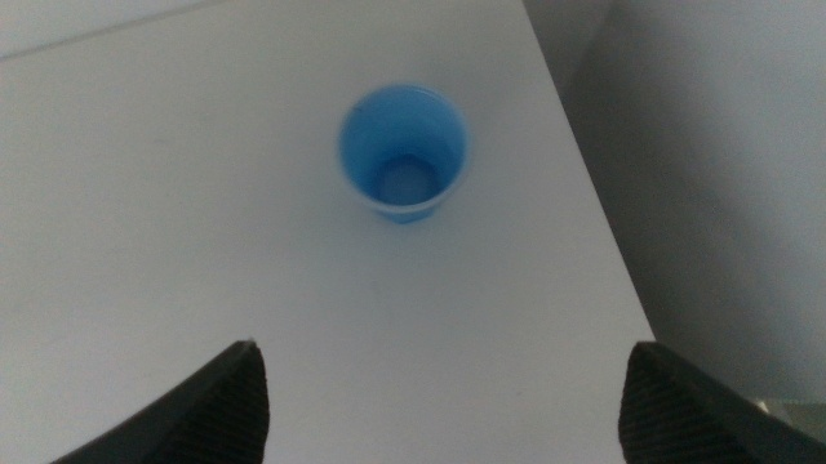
### How far away does the cup sit from the point where this was shot?
34.8 cm

### Distance and direction, both horizontal and vertical, from the gripper's aim to the cup?
1.2 cm left / 0.7 cm up

